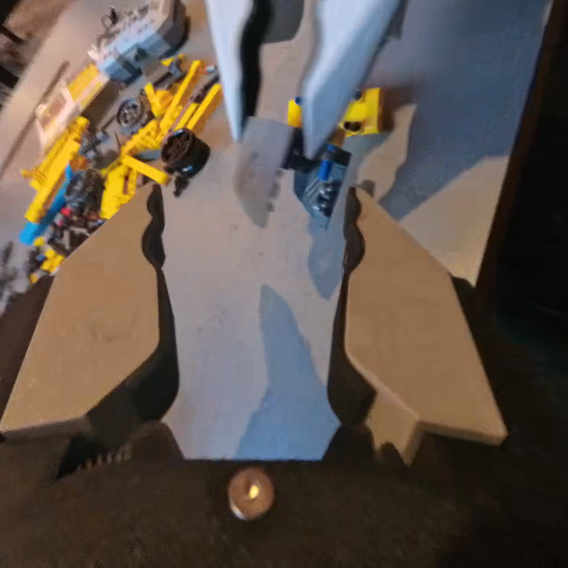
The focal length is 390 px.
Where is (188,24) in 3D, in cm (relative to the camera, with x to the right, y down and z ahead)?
(-9.6, -26.4, 34.8)

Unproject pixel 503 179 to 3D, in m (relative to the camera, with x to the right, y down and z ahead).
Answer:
(0.093, -0.046, 0.166)

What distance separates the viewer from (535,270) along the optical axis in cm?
39.6

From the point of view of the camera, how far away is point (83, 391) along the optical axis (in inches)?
2.66

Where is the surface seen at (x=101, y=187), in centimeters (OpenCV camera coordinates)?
(-16.1, -8.7, 32.0)

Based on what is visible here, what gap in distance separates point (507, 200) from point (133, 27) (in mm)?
359

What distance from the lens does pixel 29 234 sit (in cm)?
35.9

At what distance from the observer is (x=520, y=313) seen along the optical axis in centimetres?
57.9

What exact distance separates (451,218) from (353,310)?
4.37 inches

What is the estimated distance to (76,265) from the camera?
0.296ft

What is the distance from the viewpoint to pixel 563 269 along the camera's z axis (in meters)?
0.373

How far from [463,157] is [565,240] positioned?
20.8 centimetres

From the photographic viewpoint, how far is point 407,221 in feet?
0.597

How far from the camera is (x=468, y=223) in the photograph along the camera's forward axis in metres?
0.169

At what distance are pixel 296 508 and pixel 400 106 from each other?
202 mm

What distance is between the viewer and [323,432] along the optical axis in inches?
6.97

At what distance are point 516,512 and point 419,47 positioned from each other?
22.3 centimetres
